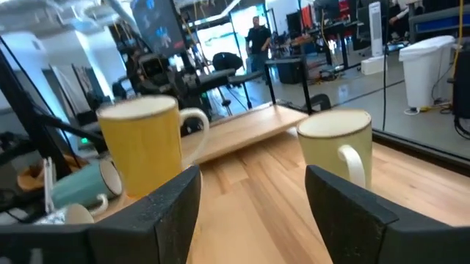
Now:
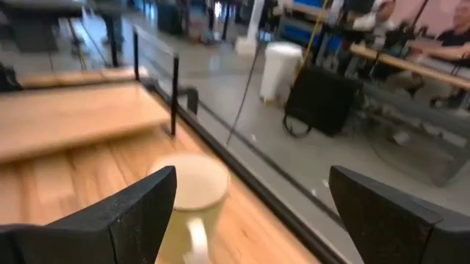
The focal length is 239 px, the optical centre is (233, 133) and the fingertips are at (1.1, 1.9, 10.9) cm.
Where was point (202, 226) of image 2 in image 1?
[353, 150]
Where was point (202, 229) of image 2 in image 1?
[353, 151]
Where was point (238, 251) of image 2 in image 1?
[406, 199]
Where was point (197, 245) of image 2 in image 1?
[352, 160]
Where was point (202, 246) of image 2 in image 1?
[356, 161]
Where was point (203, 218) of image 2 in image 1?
[351, 145]
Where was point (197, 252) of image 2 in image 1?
[353, 165]
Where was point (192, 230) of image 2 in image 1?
[344, 151]
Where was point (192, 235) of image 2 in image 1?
[344, 154]
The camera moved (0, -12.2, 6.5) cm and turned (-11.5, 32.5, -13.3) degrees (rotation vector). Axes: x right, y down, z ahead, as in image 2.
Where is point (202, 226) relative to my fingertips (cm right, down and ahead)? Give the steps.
Same point in image 1: (353, 150)
Lens distortion: small
Corrected for the turn = (353, 150) rotated by (11.5, -32.5, 13.3) degrees = (208, 111)
Disparity in y = 111 - 226 = -115 px
Pixels from centre = 111 - 133 = -22 px
Depth = (focal length × move down - pixels from centre × move ahead) / disparity = (239 × (-12.2) - (-22) × 6.5) / (-115) = (-2915.8 - (-143)) / (-115) = -2772.8 / (-115) = 24.1 cm
Right of the camera ≈ -3.1 cm
Down from the camera ≈ 9.6 cm
Offset = (right, down, depth) - fingertips = (-3.1, 9.6, 24.1) - (1.1, 1.9, 10.9) = (-4.2, 7.7, 13.2) cm
Between the fingers? no
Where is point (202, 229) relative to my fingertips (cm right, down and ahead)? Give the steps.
Same point in image 1: (353, 151)
Lens distortion: small
Corrected for the turn = (353, 151) rotated by (11.5, -32.5, 13.3) degrees = (208, 112)
Disparity in y = 112 - 229 = -117 px
Pixels from centre = 112 - 133 = -21 px
Depth = (focal length × move down - pixels from centre × move ahead) / disparity = (239 × (-12.2) - (-21) × 6.5) / (-117) = (-2915.8 - (-136.5)) / (-117) = -2779.3 / (-117) = 23.8 cm
Right of the camera = (x - centre x) × depth / focal length = (202 - 233) × 23.8 / 239 = -3.1 cm
Down from the camera = (y - centre y) × depth / focal length = (229 - 133) × 23.8 / 239 = 9.6 cm
Offset = (right, down, depth) - fingertips = (-3.1, 9.6, 23.8) - (1.1, 1.9, 10.9) = (-4.2, 7.7, 12.9) cm
Between the fingers? no
